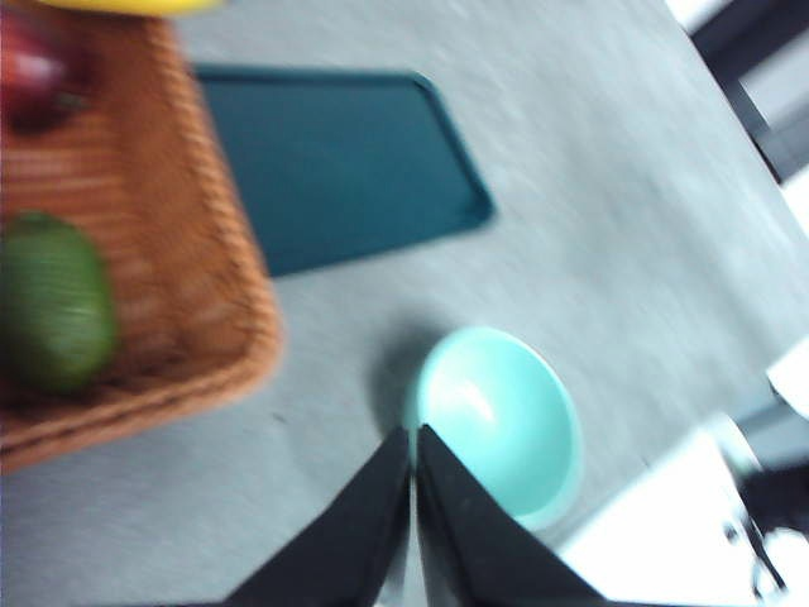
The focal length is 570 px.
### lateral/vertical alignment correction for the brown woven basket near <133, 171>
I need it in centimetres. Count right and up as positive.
[-16.5, +2.6]

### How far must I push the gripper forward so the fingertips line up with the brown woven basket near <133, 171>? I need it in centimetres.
23.8

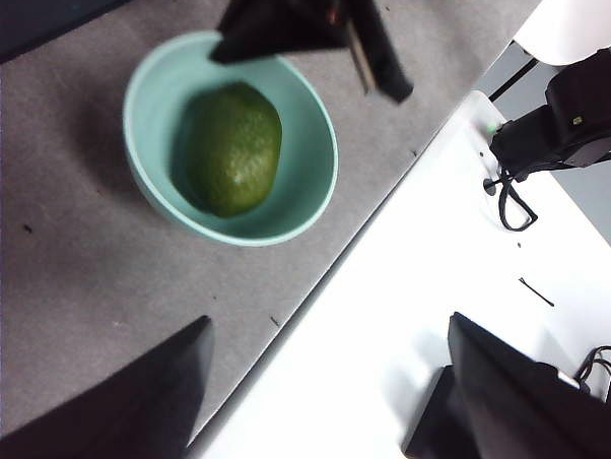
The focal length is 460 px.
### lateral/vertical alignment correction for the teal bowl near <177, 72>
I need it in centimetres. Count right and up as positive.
[-9.2, +5.5]

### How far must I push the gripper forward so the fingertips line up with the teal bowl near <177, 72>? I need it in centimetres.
17.9

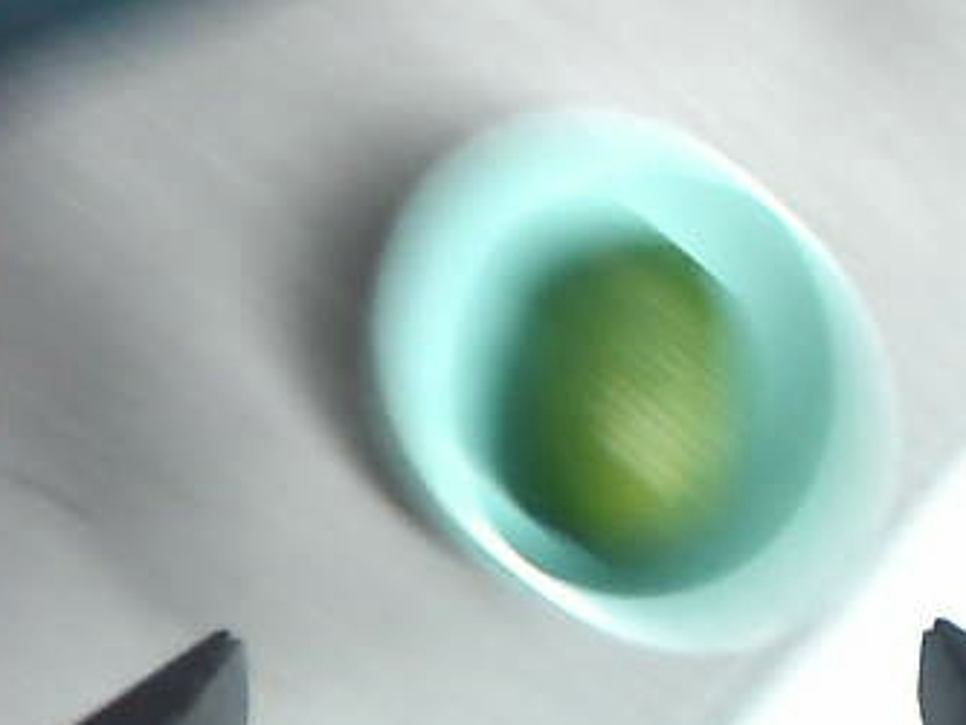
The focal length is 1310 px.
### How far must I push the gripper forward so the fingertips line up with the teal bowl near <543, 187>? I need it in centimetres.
25.0

